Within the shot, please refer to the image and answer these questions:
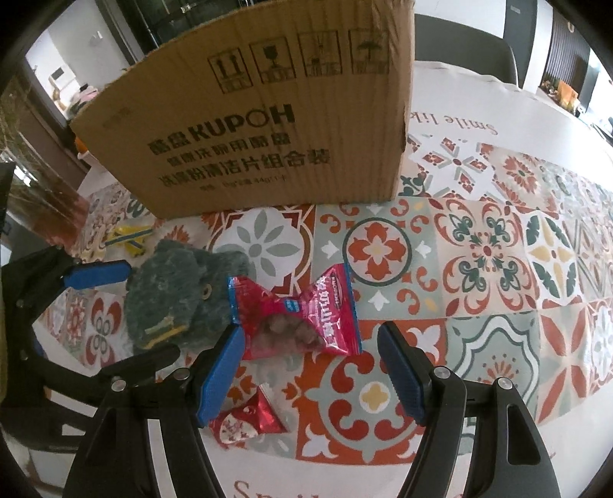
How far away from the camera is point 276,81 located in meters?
0.087

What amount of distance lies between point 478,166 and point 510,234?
3.17 inches

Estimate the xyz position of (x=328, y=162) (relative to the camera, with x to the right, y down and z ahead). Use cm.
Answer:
(1.2, -6.4, 13.9)

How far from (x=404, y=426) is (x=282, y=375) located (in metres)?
0.086

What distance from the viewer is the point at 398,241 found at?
163 millimetres

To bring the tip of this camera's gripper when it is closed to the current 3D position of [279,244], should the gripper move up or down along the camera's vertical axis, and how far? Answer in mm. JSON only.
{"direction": "up", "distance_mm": 51}

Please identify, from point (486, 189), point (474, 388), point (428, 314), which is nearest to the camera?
point (474, 388)

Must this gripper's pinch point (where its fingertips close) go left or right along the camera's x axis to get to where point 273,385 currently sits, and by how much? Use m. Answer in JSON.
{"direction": "left", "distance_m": 0.025}

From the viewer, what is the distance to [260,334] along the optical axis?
133 mm

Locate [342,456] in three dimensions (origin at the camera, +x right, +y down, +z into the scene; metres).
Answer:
(0.020, 0.122, 0.112)

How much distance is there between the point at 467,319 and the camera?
132mm

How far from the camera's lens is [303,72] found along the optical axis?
8.2cm

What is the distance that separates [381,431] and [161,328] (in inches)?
6.30

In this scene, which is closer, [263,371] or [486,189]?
[263,371]

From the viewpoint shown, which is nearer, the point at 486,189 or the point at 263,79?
the point at 263,79

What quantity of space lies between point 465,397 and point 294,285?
0.127 meters

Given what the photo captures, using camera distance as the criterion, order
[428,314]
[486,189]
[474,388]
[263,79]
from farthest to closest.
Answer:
1. [486,189]
2. [428,314]
3. [263,79]
4. [474,388]

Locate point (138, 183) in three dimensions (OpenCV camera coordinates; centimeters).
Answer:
(-14.8, -6.9, 15.5)

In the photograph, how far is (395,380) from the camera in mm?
88

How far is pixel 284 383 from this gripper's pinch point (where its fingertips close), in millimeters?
45

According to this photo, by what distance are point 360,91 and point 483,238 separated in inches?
5.69

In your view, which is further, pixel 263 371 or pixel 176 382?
pixel 263 371

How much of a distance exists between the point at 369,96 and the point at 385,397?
0.168 m

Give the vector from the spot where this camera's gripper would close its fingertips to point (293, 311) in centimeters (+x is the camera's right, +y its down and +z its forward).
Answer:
(-1.0, -1.1, -0.4)

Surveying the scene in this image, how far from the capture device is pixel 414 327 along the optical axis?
138 millimetres

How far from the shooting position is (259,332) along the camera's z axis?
133 millimetres

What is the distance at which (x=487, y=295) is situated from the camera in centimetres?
13.4
